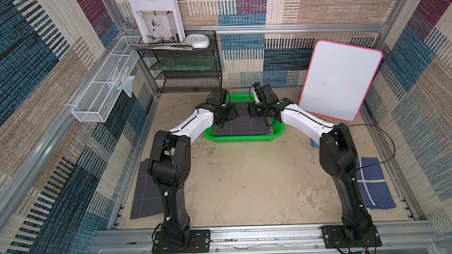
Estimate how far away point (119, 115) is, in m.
0.918
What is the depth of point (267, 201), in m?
0.839
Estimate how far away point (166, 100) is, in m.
1.194
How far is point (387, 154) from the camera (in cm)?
101.0
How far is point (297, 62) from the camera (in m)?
1.142
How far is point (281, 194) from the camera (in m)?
0.854
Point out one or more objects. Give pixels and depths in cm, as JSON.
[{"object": "pink framed whiteboard", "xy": [340, 75], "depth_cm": 94.0}, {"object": "white round bowl", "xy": [197, 41], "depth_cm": 91.1}, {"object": "Inedia magazine", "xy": [160, 22], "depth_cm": 84.6}, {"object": "black wire shelf", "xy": [197, 70], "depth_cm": 94.8}]
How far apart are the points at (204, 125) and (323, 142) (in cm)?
36.0
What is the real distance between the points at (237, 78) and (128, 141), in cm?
64.3
